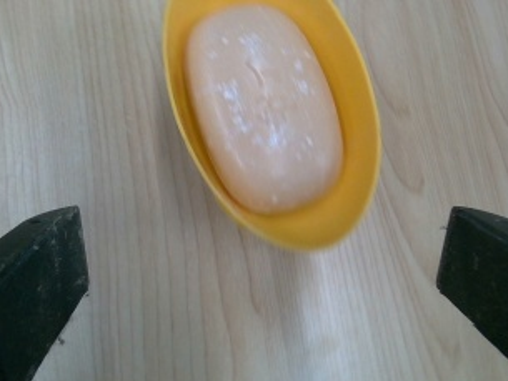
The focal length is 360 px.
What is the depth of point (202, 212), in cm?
18.7
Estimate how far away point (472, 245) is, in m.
0.08
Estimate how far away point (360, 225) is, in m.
0.19
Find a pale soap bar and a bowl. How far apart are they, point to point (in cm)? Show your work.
Pale soap bar: at (260, 97), depth ≈ 14.2 cm
Bowl: at (310, 228), depth ≈ 14.4 cm
Offset across the image ≈ 5.5 cm
Depth offset = 14.4 - 14.2 = 0.2 cm
Straight-line distance = √(offset across the image² + depth offset²) = √(5.5² + 0.2²) = 5.5 cm
